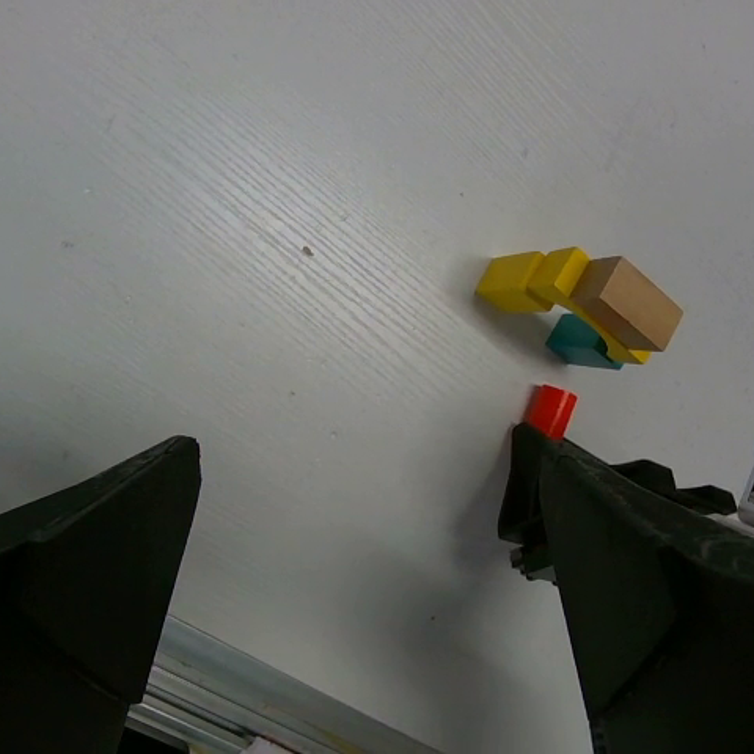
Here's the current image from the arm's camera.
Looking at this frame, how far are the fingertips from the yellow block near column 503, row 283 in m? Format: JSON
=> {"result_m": 0.231}
